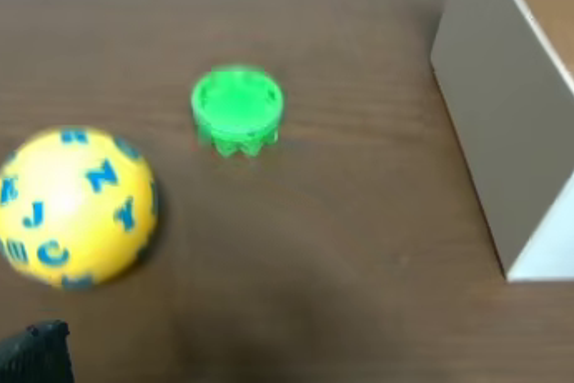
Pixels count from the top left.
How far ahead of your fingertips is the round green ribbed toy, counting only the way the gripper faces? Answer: About 220mm.
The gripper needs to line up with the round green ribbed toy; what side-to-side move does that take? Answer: Left by 47mm.
